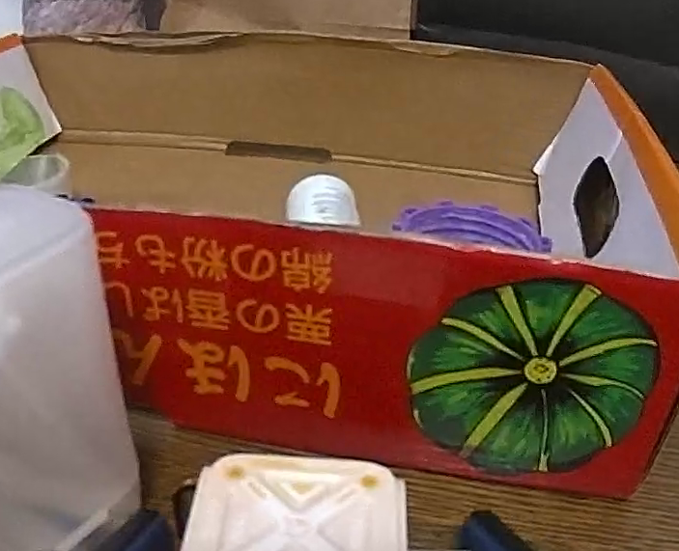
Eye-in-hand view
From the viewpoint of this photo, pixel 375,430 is 18.0 cm away.
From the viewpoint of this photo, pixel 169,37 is 37.1 cm away.
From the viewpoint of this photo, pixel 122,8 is 52.6 cm away.
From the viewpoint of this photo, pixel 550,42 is 43.0 cm away.
